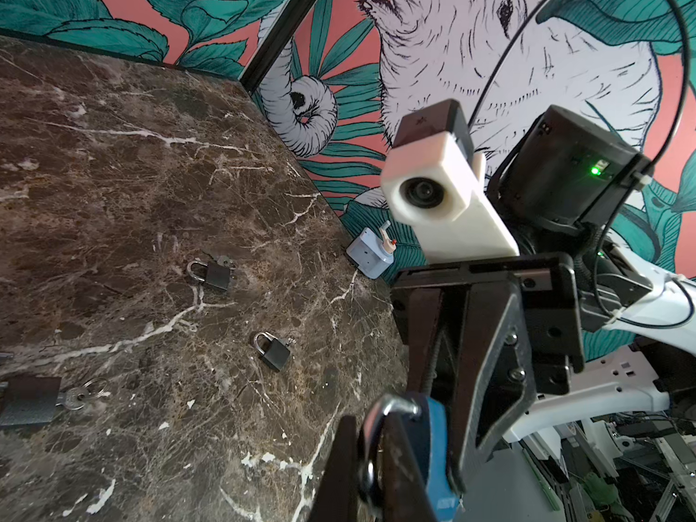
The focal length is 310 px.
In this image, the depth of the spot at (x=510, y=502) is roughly 62.4 cm.
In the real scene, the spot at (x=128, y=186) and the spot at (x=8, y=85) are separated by 14.4 cm, point to point.
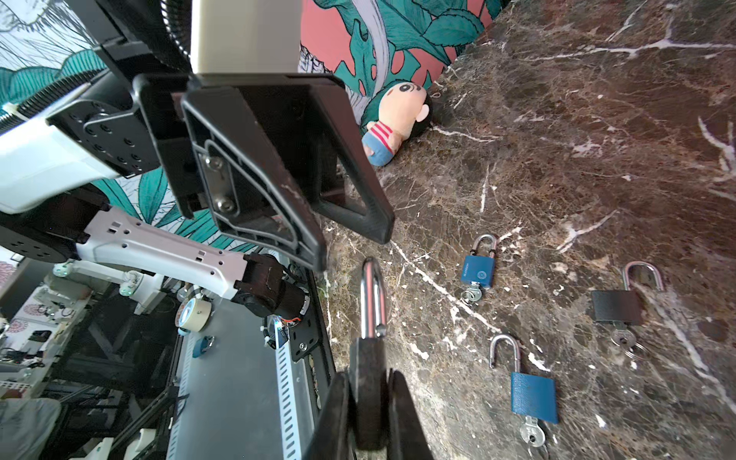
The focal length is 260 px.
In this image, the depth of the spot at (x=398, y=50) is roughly 61.2 cm.
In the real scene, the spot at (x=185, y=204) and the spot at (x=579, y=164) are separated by 42.6 cm, point to point.
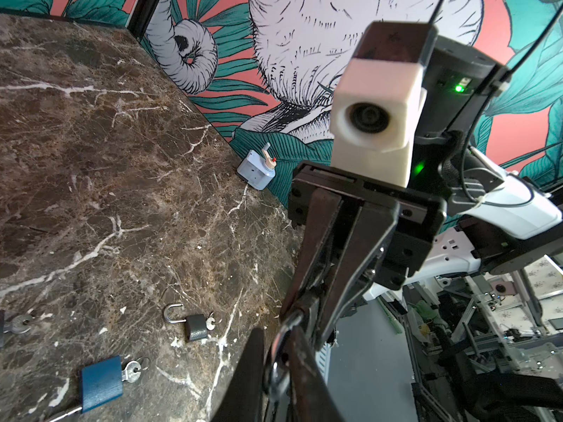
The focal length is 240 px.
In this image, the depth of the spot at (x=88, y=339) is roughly 26.1 cm.
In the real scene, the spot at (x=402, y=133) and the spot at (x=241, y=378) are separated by 10.5 cm, point to point.
